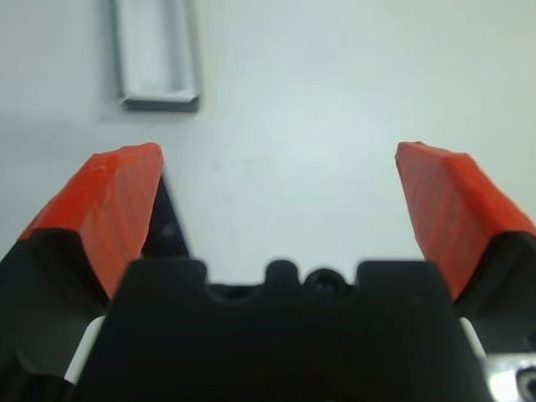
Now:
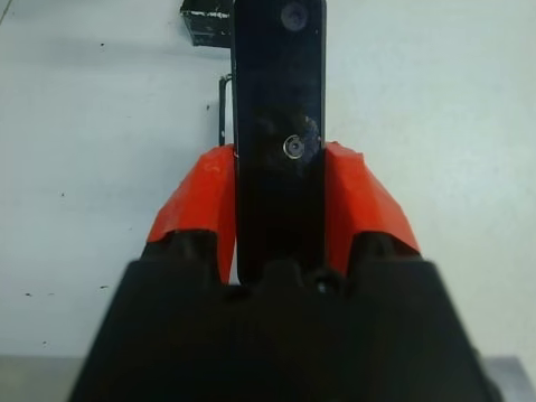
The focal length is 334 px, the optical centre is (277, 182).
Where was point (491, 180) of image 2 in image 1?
[302, 54]
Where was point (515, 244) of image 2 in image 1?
[313, 92]
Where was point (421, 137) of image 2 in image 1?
[262, 21]
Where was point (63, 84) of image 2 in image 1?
out of view
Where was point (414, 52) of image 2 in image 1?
out of view
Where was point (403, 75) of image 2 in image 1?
out of view
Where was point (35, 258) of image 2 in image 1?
out of view
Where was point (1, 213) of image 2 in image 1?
out of view
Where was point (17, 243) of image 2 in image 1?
out of view
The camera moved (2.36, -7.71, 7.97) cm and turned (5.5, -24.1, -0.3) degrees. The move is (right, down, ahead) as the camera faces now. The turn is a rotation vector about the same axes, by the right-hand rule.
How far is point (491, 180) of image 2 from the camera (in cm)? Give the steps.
Same point in image 1: (302, 54)
Lens distortion: small
With the camera's turn undone = (302, 54) rotated by (-5.5, 24.1, 0.3) degrees = (455, 76)
Shift in y = 76 - 180 = -104 px
Pixels from centre = 76 - 182 = -106 px
Depth = (focal length × move down - pixels from centre × move ahead) / shift = (334 × (-7.71) - (-106) × 7.97) / (-104) = (-2575.14 - (-844.82)) / (-104) = -1730.32 / (-104) = 16.6 cm
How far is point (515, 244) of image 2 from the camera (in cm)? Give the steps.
Same point in image 1: (313, 92)
Lens distortion: small
With the camera's turn undone = (313, 92) rotated by (-5.5, 24.1, 0.3) degrees = (470, 116)
Shift in y = 116 - 244 = -128 px
Pixels from centre = 116 - 182 = -66 px
Depth = (focal length × move down - pixels from centre × move ahead) / shift = (334 × (-7.71) - (-66) × 7.97) / (-128) = (-2575.14 - (-526.02)) / (-128) = -2049.12 / (-128) = 16.0 cm
